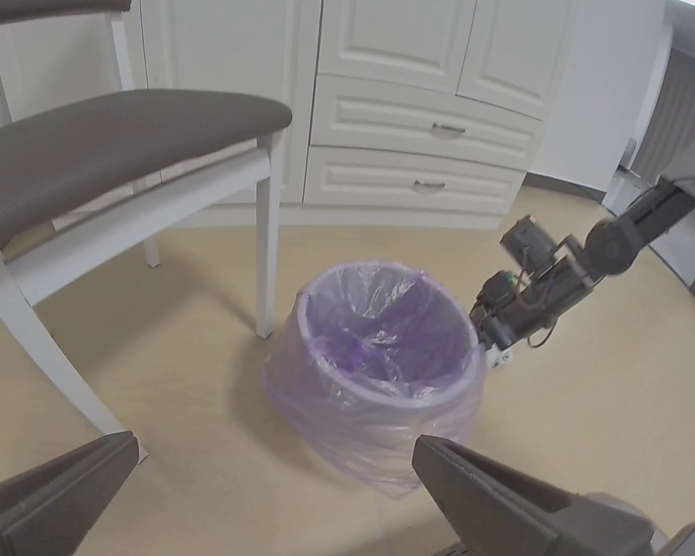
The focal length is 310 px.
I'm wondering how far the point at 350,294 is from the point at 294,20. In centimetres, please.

~62.2 cm

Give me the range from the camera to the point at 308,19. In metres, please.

I'd say 0.569 m.

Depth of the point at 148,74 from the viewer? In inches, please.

I'd estimate 20.6 in.

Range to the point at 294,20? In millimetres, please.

It's 562 mm away.

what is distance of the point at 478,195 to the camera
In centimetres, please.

Somewhere near 105.1 cm.

